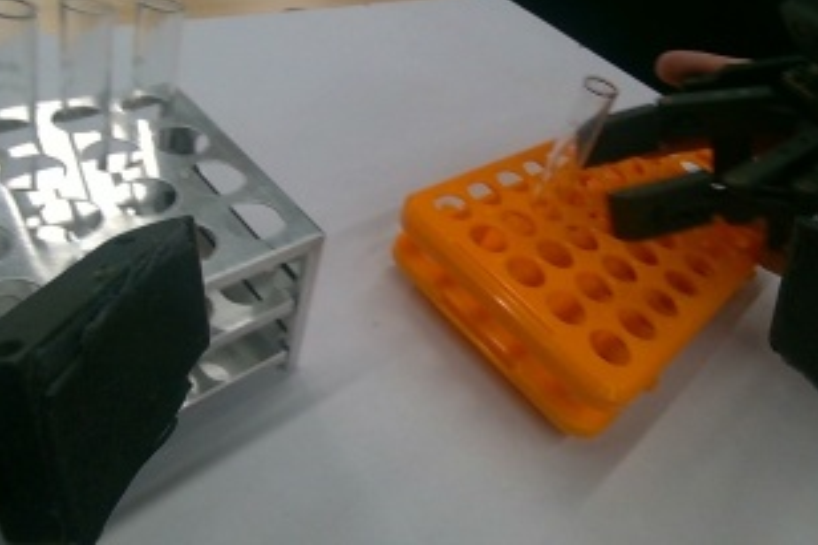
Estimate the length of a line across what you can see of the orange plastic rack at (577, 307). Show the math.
Physical size ~ 12.2 cm
Edges: (501, 160), (683, 342)
Size in pixels = sqrt((683 - 501)**2 + (342 - 160)**2) = 257 px
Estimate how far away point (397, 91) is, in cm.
42.7
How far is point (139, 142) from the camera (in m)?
0.197
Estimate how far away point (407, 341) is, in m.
0.261
